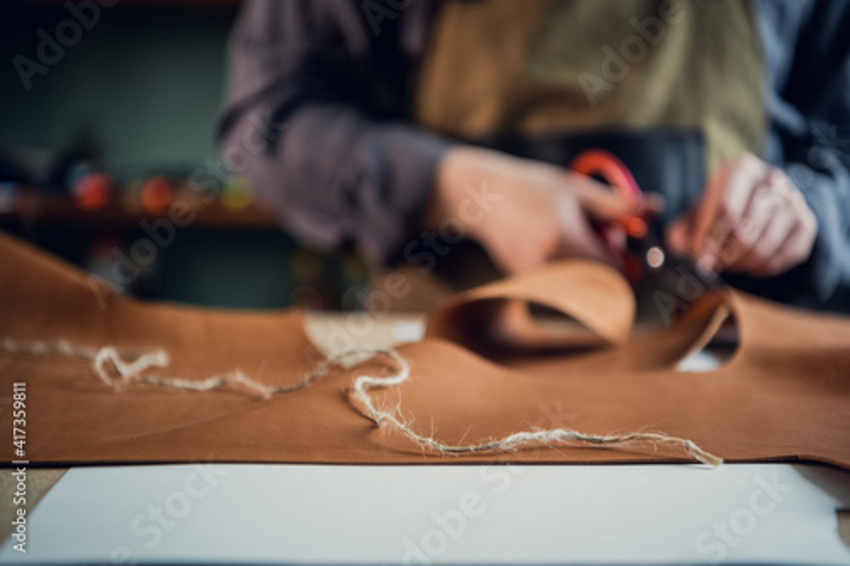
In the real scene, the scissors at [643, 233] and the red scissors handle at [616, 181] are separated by 85 mm, point to point.
